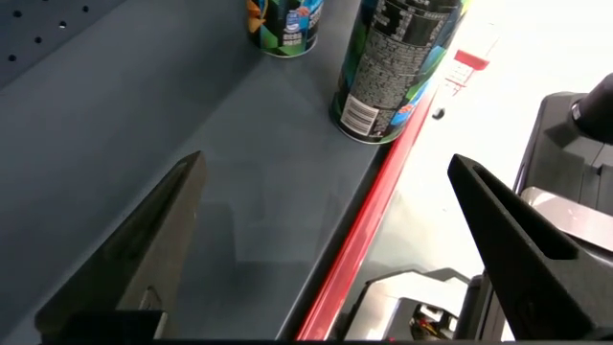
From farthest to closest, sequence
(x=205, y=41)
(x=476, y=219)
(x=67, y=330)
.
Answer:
(x=205, y=41) > (x=476, y=219) > (x=67, y=330)

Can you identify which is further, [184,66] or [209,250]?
[184,66]

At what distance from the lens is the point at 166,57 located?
27.2 cm

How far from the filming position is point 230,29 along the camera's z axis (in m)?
0.29

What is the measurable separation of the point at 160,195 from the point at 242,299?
4.58 inches

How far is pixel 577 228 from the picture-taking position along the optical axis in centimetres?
38.1

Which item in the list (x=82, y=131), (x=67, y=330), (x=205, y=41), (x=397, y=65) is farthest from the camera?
(x=205, y=41)

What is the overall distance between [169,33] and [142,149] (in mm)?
126

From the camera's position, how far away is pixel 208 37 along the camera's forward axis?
0.29 m

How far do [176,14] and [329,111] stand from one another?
18.1 centimetres

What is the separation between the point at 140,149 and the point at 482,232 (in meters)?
0.22

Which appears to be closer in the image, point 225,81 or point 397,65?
point 397,65

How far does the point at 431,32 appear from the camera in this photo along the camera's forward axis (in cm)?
16.8

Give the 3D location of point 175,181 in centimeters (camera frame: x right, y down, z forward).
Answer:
(-4.2, 0.1, 10.1)

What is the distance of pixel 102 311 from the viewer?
0.209ft

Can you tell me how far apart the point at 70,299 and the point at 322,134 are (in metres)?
0.20

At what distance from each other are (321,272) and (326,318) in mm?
28

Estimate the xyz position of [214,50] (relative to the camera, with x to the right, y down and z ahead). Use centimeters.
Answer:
(-8.1, -11.6, 28.0)

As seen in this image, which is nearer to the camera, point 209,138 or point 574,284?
point 574,284

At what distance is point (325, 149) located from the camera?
241 millimetres

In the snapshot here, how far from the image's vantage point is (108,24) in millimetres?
286

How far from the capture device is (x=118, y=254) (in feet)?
0.25

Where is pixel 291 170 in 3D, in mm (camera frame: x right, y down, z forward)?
(-10, -7, 230)
